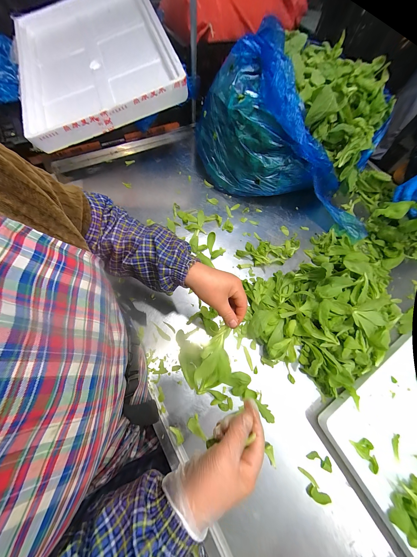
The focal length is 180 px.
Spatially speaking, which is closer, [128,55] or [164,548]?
[164,548]

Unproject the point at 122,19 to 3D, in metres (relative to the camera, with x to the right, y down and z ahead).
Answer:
(-0.342, -1.027, 0.726)

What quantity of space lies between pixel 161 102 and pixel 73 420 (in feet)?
2.209

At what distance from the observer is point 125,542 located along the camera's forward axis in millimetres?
182

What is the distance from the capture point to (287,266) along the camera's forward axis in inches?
21.07

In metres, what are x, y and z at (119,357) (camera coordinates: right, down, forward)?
(-0.115, 0.101, 0.236)

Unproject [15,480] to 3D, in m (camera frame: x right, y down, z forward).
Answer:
(-0.124, 0.129, 0.117)

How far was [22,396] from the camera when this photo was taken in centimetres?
12.1

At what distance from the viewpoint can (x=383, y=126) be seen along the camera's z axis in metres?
0.546

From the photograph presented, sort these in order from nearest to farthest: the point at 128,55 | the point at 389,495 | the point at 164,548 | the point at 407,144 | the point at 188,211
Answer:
the point at 164,548 → the point at 389,495 → the point at 188,211 → the point at 128,55 → the point at 407,144

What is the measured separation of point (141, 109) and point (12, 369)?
0.634 m

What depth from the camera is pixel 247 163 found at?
508mm

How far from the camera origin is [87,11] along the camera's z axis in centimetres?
82.3

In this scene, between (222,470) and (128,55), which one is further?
(128,55)

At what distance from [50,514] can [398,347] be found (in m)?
0.657

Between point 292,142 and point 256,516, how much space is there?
2.521 ft

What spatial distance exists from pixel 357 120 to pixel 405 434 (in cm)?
74.7

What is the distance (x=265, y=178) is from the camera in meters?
0.525

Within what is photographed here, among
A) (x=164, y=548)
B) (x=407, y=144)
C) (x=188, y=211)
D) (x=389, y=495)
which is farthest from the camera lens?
(x=407, y=144)

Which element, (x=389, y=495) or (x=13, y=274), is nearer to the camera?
(x=13, y=274)

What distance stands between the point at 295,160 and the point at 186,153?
407 mm

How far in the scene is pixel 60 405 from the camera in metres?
0.141

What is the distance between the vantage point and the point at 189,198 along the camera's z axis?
2.053 ft
